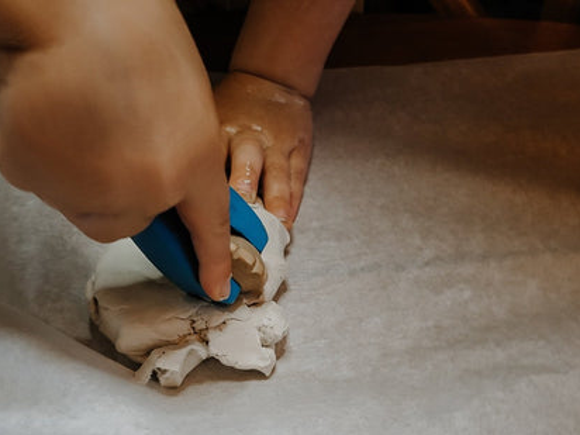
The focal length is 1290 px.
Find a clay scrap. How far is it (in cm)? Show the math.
Location: (187, 317)
Edges: (92, 318), (279, 306)
Apparent span = √((279 − 92)² + (318 − 306)²) = 187 px
Physical span ≈ 9.5 cm
Depth = focal length × physical span / apparent span = 1290 × 9.5 / 187 = 65.5 cm
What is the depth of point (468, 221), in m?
0.750
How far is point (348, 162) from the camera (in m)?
0.786
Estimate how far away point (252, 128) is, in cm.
76.8
